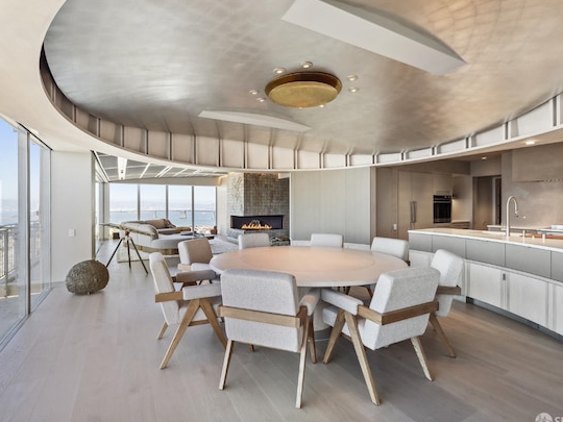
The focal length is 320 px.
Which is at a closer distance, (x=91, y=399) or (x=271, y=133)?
(x=91, y=399)

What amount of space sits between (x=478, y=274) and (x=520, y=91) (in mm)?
2106

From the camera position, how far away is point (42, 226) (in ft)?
15.5

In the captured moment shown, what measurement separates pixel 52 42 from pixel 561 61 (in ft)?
11.8

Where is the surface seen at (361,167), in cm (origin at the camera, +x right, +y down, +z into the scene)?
(162, -89, 657)

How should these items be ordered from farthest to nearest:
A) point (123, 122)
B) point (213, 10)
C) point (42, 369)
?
point (123, 122)
point (42, 369)
point (213, 10)

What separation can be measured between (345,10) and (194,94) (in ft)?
5.93

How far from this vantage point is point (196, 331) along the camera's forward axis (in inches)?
130

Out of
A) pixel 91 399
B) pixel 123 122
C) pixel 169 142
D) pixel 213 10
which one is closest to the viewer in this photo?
pixel 213 10

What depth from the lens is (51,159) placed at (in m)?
5.00

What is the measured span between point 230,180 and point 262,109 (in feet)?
25.6

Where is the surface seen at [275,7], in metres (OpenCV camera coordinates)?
(-0.03, -1.11, 1.74)

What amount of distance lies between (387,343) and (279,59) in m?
2.14

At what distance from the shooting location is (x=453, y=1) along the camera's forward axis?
5.59 ft

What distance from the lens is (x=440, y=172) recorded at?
24.5ft

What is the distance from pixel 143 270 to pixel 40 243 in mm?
2143

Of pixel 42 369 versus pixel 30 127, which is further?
pixel 30 127

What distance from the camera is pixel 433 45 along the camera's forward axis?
6.97 feet

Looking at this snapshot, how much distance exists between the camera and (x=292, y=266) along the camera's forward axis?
293cm

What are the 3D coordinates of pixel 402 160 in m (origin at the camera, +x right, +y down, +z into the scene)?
(2.30, -0.95, 6.13)

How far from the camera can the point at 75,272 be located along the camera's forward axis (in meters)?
4.58

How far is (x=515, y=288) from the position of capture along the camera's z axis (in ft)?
11.4

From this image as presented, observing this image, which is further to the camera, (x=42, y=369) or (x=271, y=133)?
(x=271, y=133)
